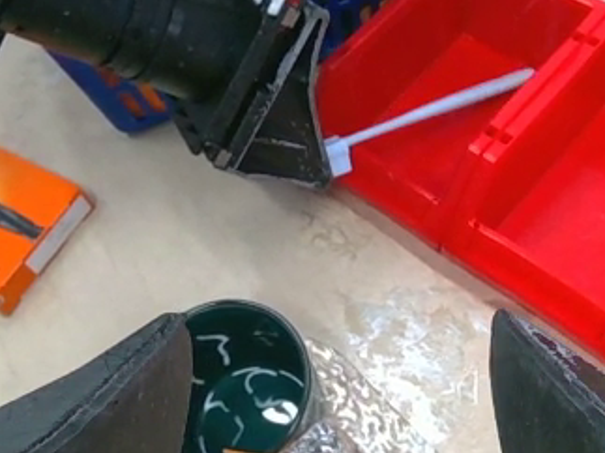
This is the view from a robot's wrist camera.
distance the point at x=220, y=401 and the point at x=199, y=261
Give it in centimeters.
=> 10.6
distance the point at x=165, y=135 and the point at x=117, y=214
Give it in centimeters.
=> 7.2
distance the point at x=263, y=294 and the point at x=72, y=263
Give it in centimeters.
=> 14.1
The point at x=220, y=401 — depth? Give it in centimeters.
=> 43.0
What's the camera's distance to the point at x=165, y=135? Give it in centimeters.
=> 56.0
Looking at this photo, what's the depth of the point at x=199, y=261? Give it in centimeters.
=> 49.8
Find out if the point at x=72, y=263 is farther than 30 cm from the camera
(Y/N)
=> Y
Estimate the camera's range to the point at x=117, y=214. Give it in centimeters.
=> 53.2
